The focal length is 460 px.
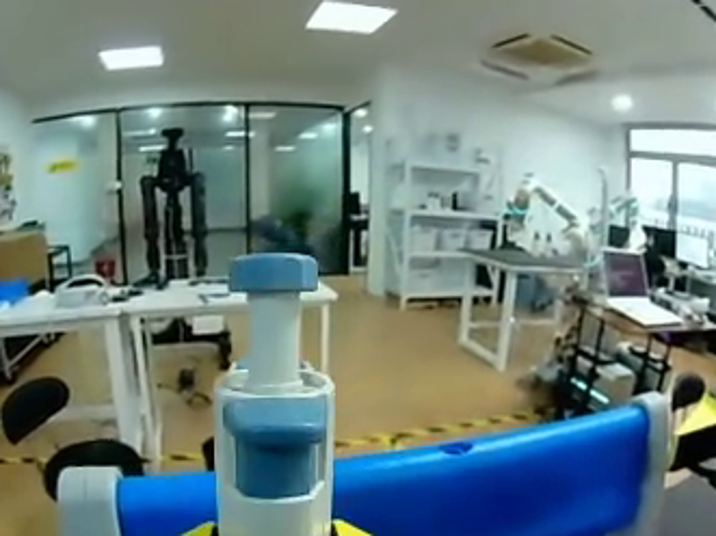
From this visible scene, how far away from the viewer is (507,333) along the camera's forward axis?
3000 mm

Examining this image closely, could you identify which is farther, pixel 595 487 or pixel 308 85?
pixel 308 85

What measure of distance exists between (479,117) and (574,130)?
155.0cm

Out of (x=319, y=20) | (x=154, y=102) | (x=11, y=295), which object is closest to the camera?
(x=11, y=295)

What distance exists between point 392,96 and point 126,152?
10.551 ft

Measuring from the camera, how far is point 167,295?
1.66 m

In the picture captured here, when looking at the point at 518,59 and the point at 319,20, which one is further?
the point at 518,59

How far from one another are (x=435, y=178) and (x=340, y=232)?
181.5 centimetres

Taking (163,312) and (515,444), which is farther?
(163,312)

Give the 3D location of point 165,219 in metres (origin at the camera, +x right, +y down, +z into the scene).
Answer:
(-1.224, -0.348, 2.790)

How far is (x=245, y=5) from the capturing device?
312.1cm

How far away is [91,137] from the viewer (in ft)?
16.03

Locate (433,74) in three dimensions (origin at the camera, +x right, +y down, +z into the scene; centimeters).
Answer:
(88.0, -211.0, 464.6)

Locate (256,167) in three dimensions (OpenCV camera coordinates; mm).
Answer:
(-1236, -1301, 5646)

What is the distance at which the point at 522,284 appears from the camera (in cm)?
465.6

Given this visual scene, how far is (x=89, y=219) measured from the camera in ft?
16.29

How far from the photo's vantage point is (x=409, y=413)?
7.723 ft

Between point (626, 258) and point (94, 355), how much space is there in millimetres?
3426

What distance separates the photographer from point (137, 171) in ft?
16.80

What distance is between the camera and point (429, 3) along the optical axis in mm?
2995

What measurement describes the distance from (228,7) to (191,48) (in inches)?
42.90

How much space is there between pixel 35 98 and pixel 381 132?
4.17 metres

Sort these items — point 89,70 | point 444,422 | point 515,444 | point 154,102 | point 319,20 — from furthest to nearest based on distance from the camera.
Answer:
point 154,102 > point 89,70 > point 319,20 > point 444,422 > point 515,444
